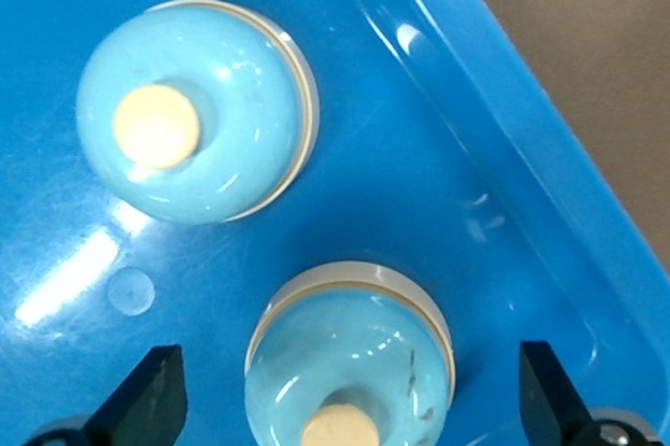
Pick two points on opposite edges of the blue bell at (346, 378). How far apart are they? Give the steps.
Physical span ≈ 6.0 cm
Endpoints: (245, 378), (454, 378)
Span in pixels = 454 - 245 = 209 px
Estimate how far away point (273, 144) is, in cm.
14.6
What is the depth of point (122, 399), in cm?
12.0
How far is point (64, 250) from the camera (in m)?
0.18
